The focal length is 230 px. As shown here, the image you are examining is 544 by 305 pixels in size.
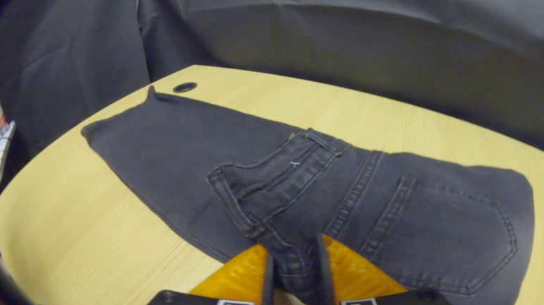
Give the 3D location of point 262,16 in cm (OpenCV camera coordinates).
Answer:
(-2.8, -33.8, 41.5)

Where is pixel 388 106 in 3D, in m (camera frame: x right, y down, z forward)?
(0.203, -0.093, 0.354)

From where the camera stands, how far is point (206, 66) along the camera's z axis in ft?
1.842

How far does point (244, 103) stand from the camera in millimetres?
370

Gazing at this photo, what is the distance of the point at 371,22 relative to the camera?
0.313 metres

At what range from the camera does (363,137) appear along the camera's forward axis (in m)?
0.282

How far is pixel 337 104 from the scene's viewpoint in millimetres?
358

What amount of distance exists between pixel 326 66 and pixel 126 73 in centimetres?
66.2

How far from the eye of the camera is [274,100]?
0.375 m

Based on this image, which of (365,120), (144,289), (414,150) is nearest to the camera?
(144,289)

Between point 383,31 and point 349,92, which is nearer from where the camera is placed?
point 383,31

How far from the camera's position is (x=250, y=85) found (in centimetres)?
43.0

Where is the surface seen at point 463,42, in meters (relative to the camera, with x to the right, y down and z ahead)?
(0.321, -0.218, 0.238)

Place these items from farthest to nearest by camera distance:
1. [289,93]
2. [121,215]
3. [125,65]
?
[125,65]
[289,93]
[121,215]

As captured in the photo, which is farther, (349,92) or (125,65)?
(125,65)

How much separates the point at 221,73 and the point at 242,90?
0.458ft

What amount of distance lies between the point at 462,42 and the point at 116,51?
0.930 metres

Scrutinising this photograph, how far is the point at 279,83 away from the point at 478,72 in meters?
0.396

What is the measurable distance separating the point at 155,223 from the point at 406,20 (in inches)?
19.13

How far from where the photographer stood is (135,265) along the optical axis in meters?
0.151

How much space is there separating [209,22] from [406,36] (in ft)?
1.537

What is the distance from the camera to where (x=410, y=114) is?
33.0 centimetres

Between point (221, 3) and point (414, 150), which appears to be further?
point (221, 3)
